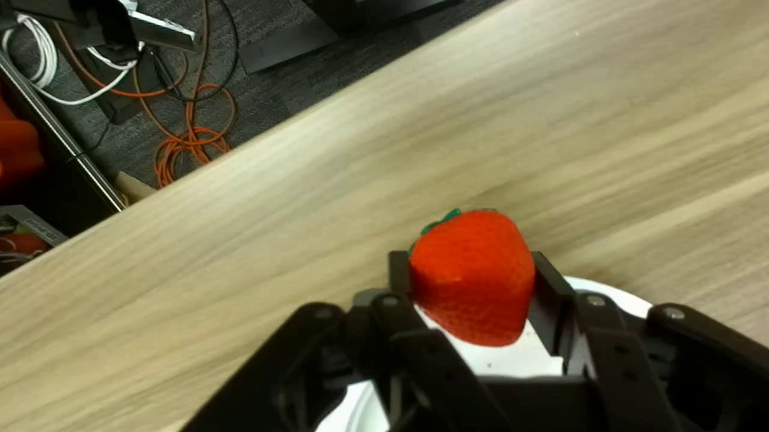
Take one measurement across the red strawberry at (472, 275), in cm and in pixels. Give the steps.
True size ≈ 4.6 cm
Endpoints: (472, 211), (472, 342)
Size in pixels = 342 - 211 = 131 px
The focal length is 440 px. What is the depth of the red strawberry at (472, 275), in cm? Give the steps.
Distance from the camera = focal length · true size / size in pixels = 440 · 4.6 / 131 = 15.5 cm
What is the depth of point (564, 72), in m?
0.198
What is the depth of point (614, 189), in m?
0.210
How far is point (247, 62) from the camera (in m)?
1.215
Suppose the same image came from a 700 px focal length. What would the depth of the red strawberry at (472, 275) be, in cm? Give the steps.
Distance from the camera = focal length · true size / size in pixels = 700 · 4.6 / 131 = 24.6 cm
